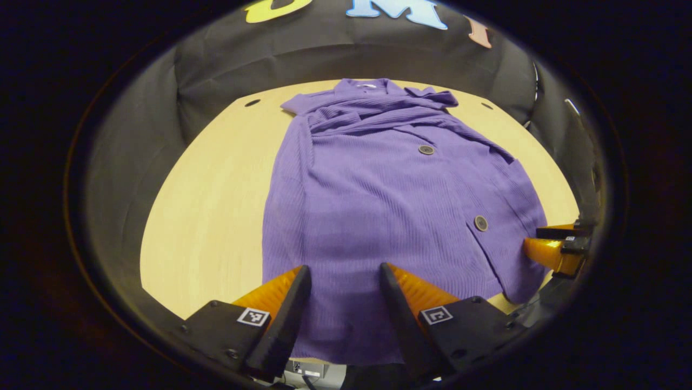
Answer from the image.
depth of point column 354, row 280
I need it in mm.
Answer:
139 mm.
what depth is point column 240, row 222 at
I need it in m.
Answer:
0.183 m.
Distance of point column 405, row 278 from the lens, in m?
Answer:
0.114 m.
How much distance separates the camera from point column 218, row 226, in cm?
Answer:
18.0 cm.
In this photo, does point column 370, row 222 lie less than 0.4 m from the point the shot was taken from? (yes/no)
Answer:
Yes.
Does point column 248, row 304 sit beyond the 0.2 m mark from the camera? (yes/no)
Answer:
No.
